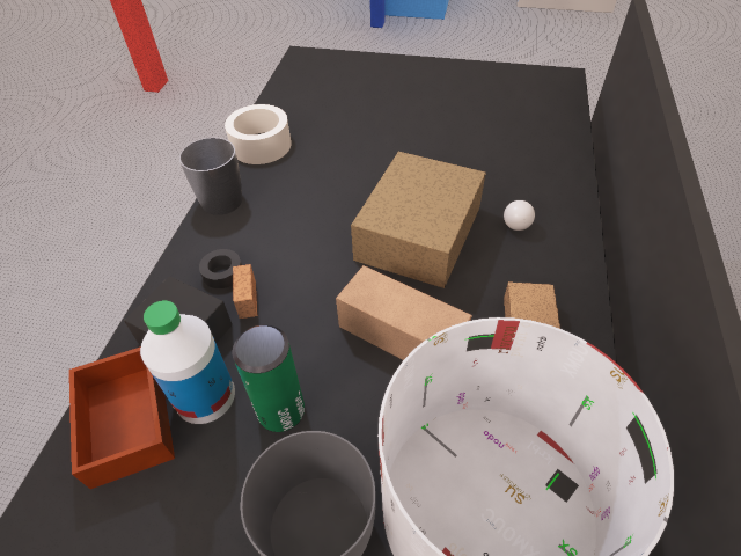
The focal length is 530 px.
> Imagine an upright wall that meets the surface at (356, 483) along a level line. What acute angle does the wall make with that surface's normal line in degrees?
around 82°
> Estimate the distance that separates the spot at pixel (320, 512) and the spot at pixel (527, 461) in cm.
around 21.6 cm
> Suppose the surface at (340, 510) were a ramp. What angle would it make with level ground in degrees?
around 0°
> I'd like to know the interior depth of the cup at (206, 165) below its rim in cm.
around 8.4 cm
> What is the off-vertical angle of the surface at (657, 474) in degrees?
around 1°
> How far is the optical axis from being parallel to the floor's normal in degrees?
around 40°
